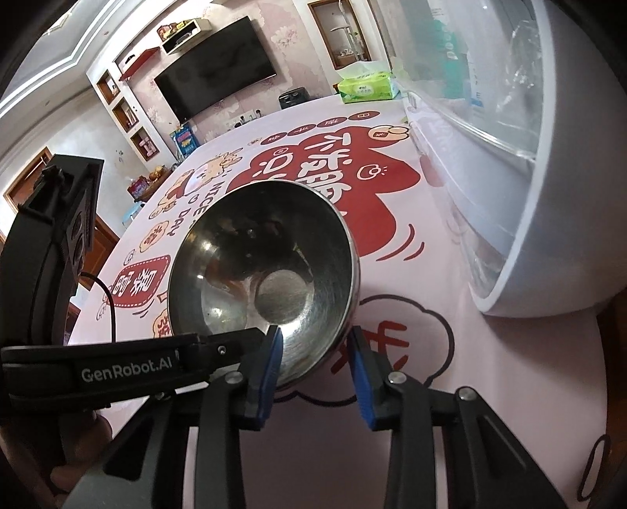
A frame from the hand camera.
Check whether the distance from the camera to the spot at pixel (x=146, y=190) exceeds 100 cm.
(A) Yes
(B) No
A
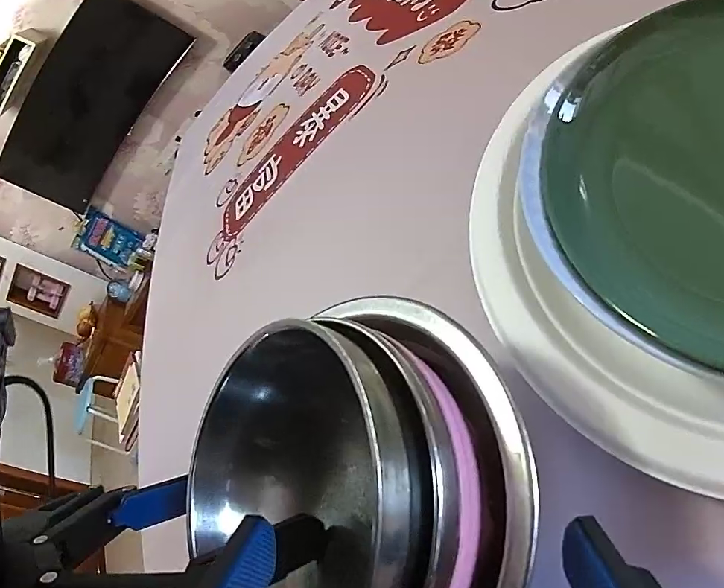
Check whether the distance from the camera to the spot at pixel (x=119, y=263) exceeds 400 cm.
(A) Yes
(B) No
B
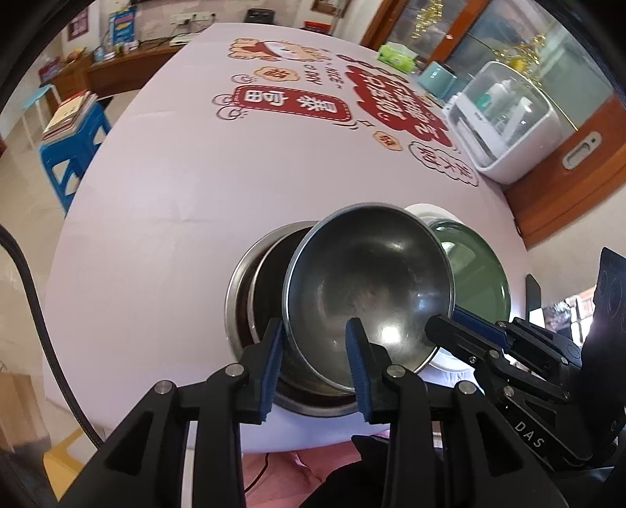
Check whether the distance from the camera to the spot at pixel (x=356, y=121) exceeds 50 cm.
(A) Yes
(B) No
B
